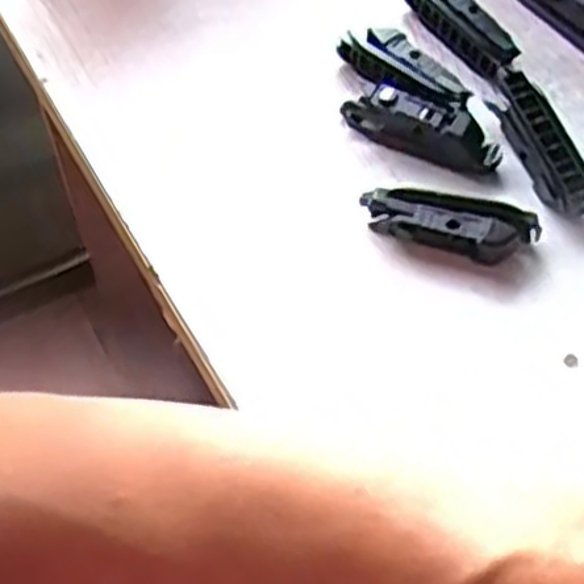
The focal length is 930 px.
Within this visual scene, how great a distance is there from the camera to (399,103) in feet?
1.483

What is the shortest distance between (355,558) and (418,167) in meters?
0.219

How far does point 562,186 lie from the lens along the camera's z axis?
0.435 meters

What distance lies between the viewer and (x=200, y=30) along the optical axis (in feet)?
1.657

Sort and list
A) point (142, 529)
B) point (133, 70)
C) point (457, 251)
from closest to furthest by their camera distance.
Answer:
point (142, 529)
point (457, 251)
point (133, 70)

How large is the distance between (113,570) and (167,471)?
0.034 metres

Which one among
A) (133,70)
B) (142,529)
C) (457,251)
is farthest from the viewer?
(133,70)

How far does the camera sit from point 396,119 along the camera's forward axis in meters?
0.455

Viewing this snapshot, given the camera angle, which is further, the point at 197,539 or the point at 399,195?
the point at 399,195

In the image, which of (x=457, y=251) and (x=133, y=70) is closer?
(x=457, y=251)

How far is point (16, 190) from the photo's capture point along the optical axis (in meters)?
1.327

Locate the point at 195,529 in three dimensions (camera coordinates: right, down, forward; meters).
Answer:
(-0.031, 0.075, 0.291)

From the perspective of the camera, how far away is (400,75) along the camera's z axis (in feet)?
1.540

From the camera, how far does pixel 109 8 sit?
0.523m

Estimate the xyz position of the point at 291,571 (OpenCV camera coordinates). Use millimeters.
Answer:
(0, 92, 300)

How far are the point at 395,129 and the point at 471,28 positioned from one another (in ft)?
0.248

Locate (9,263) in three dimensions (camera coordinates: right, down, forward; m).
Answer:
(-0.403, -0.040, 1.338)

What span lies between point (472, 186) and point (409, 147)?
0.119 ft

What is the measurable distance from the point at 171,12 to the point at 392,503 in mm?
318

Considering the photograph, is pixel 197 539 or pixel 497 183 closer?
pixel 197 539

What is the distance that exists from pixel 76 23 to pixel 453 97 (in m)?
0.208

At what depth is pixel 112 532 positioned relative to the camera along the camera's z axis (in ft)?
0.924

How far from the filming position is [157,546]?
0.941 feet
